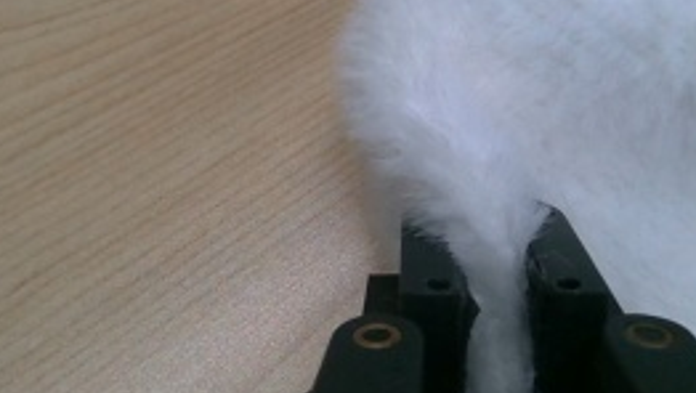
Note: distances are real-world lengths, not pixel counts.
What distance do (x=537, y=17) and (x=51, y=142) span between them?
0.103 meters

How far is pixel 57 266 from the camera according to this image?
0.397 ft

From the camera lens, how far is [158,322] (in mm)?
117

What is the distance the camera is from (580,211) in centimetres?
9.8

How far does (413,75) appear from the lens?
10.6cm

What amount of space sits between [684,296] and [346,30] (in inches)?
3.49

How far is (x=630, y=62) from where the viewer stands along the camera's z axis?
10.7 centimetres

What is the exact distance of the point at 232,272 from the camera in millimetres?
119

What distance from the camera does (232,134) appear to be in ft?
0.419

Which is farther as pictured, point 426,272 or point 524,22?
point 524,22

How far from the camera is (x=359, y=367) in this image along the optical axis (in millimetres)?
65

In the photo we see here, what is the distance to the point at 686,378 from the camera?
58mm

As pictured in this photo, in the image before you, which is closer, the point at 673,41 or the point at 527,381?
the point at 527,381

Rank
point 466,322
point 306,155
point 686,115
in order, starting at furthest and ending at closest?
point 306,155 → point 686,115 → point 466,322

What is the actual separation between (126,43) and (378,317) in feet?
0.307

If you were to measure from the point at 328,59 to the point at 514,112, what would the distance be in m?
0.047

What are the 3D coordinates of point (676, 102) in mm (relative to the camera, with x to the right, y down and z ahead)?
(63, -18, 105)

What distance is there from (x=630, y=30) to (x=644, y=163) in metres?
0.027

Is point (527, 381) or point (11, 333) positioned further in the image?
point (11, 333)

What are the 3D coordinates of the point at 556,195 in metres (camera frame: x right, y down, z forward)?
(0.037, 0.000, 0.099)

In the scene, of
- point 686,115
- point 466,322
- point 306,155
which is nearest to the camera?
point 466,322

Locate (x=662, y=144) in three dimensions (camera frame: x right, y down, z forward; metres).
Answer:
(0.060, -0.010, 0.104)

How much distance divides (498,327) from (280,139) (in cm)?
6.6
